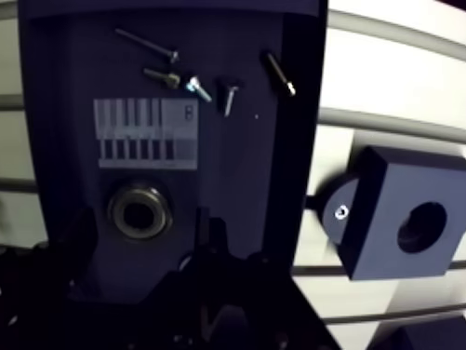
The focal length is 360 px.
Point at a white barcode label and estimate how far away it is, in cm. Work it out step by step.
Pixel: (145, 127)
Edges: (96, 134), (197, 134)
Size in pixels = 197 - 96 = 101 px
Physical size: about 5.0 cm
Depth = focal length * physical size / size in pixels = 360 * 5.0 / 101 = 17.8 cm
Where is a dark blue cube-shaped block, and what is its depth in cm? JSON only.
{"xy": [410, 239], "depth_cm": 19.0}
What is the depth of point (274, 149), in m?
0.173
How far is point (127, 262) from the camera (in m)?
0.204
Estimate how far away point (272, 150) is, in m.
0.174
